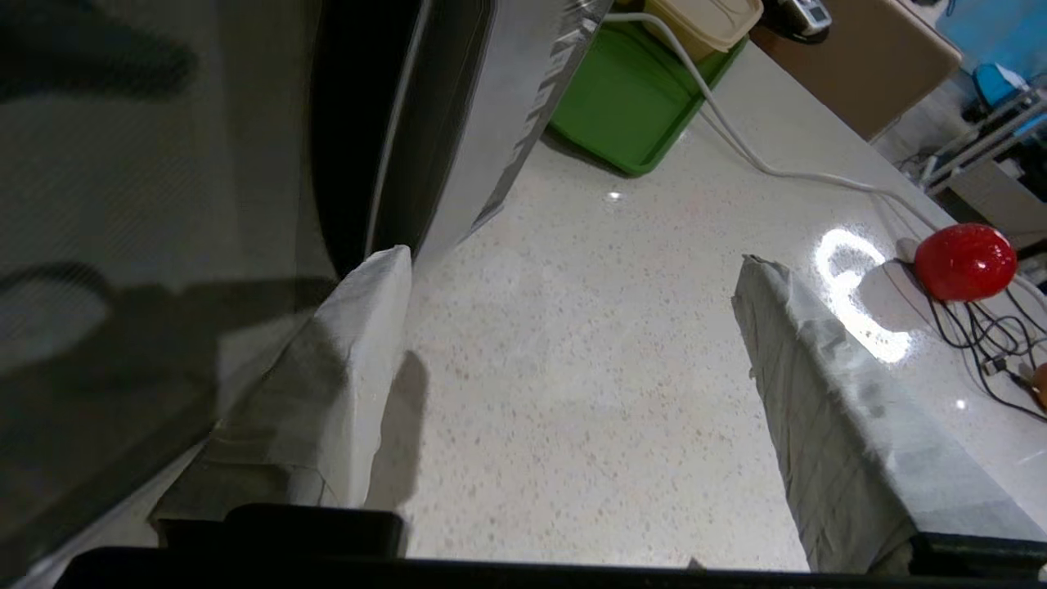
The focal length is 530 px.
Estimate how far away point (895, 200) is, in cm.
59.1
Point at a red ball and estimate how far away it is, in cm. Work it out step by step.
Location: (965, 256)
Opposite edges: (966, 223), (966, 300)
Apparent span = 300 − 223 = 77 px
True span ≈ 7.5 cm
Distance = focal length × true span / apparent span = 530 × 7.5 / 77 = 51.6 cm
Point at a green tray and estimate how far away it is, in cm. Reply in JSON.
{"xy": [631, 101], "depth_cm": 45.9}
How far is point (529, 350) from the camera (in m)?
0.309
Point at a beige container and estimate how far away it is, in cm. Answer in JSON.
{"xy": [710, 23], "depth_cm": 50.7}
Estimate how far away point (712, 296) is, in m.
0.394
